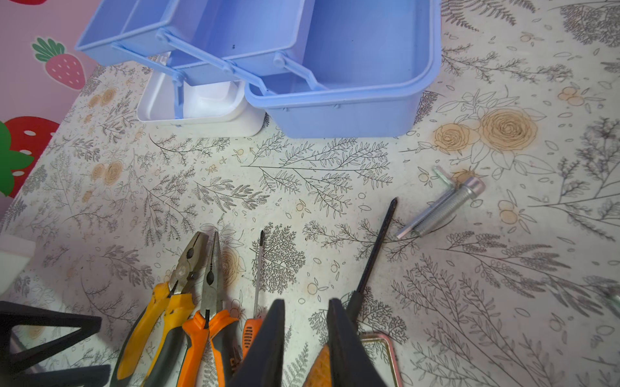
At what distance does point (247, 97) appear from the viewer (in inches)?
7.55

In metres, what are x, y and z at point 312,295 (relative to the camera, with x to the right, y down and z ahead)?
(0.002, 0.084, 0.195)

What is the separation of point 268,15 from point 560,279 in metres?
0.307

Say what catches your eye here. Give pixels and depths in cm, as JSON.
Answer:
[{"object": "small hex key", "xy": [425, 215], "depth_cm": 18.4}, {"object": "amber screwdriver", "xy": [368, 264], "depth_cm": 18.3}]

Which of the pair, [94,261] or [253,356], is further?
[94,261]

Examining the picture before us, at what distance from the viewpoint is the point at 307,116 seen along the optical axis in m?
0.197

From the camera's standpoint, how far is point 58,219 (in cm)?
34.1

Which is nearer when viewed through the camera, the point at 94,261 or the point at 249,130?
the point at 249,130

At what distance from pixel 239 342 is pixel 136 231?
197mm

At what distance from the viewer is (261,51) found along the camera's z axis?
161 millimetres

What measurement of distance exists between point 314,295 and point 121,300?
0.239 metres

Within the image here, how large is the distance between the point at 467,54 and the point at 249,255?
29.0cm

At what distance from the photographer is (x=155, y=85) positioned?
278 mm

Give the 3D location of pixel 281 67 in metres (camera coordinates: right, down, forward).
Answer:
(-0.022, -0.090, 0.163)

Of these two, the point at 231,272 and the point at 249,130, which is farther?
the point at 249,130

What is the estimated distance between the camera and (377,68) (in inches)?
9.41

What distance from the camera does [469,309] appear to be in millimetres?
160

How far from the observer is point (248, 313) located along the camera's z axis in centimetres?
20.9
